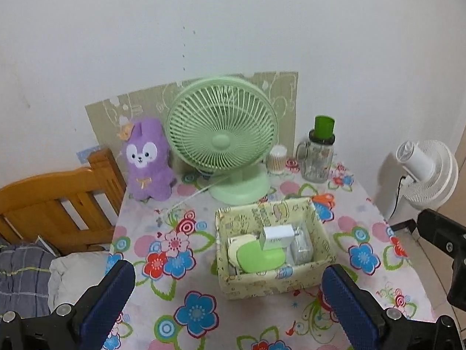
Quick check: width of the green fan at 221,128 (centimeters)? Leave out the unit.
21.1
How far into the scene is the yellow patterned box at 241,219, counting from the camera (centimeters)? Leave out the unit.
45.6
